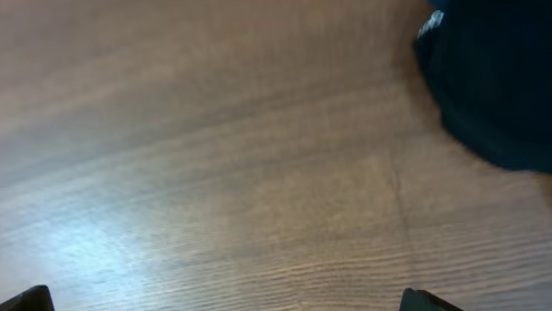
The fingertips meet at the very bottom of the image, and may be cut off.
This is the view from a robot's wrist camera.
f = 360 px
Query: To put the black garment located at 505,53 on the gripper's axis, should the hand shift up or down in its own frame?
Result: up
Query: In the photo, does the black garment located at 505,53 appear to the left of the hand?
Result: no
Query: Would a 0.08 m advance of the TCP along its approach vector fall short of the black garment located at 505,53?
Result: yes
